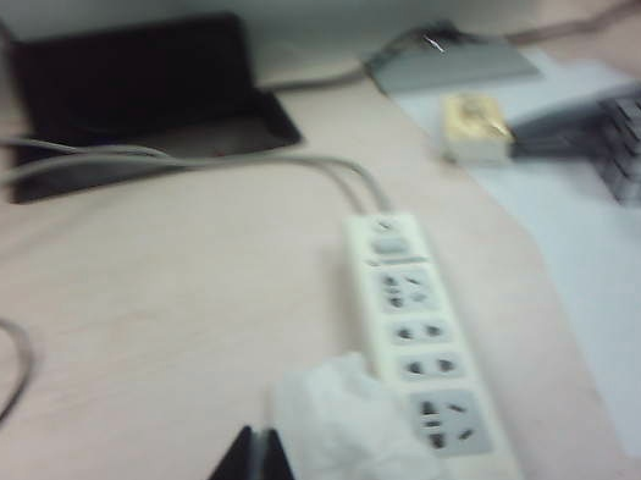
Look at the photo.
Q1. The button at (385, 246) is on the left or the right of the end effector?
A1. right

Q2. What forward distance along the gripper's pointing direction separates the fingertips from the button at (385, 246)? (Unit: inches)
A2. 9.8

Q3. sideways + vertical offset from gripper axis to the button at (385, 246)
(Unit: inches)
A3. 2.2 right, 4.6 down

